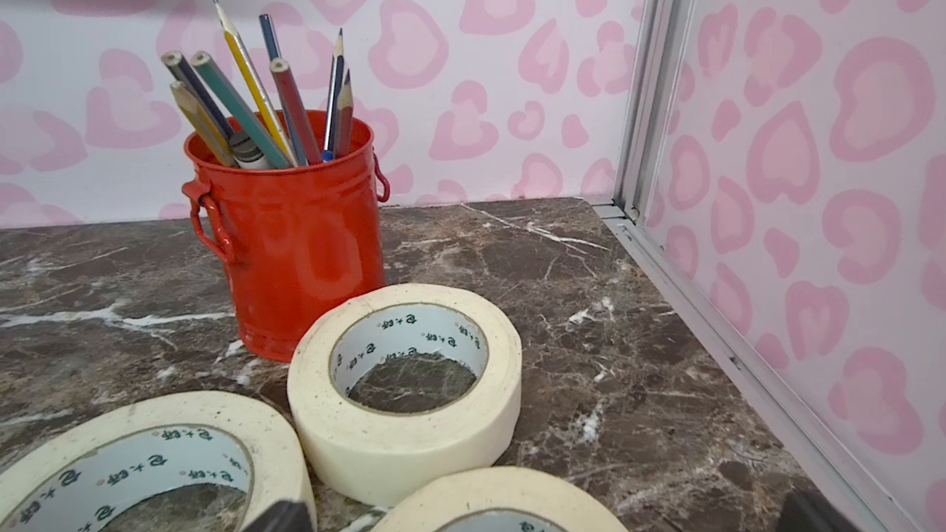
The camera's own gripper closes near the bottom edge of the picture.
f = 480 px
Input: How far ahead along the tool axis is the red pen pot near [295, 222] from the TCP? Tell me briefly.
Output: 6.3 inches more.
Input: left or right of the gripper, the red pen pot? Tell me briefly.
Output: Hmm, left.
